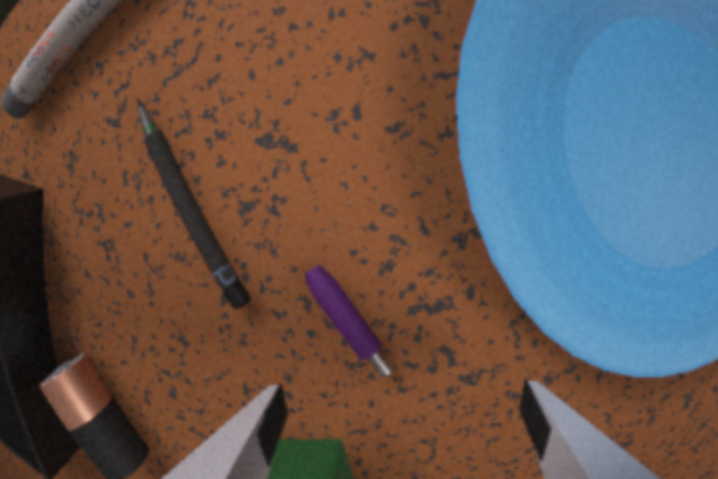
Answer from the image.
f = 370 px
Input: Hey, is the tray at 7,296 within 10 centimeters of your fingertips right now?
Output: No.
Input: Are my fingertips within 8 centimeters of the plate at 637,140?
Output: No.
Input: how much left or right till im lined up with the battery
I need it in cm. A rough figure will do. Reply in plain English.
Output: It's 15 centimeters left.
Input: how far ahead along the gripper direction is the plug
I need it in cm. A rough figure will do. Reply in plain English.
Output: 2 centimeters.
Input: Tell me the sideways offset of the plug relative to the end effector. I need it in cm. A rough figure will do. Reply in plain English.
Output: Maybe 2 centimeters left.
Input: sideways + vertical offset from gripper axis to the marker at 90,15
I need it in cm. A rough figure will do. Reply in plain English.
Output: Go 12 centimeters left and 14 centimeters up.
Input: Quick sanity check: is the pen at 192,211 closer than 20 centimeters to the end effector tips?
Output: Yes.
